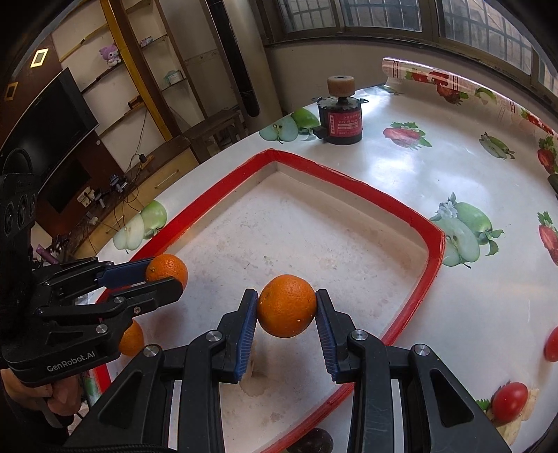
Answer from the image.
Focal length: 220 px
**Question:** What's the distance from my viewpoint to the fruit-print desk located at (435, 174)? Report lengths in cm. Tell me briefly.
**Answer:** I'd say 19.7 cm.

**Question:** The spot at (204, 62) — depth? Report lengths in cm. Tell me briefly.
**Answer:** Close to 133.9 cm.

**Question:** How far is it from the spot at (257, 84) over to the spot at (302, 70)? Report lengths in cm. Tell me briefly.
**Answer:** Approximately 38.1 cm.

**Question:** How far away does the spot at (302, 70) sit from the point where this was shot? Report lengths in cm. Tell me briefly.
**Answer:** The camera is 132.7 cm from the spot at (302, 70).

